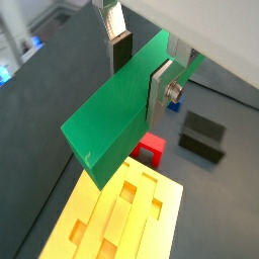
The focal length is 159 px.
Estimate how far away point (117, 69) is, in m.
0.158
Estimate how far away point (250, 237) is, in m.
0.374
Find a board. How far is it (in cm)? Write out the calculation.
Location: (86, 218)
Opposite edges: (65, 207), (179, 207)
Apparent span = 179 − 65 = 114 px
True span ≈ 25.2 cm
Distance = focal length × true span ÷ apparent span = 159 × 25.2 ÷ 114 = 35.1 cm
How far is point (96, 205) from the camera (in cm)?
35.8
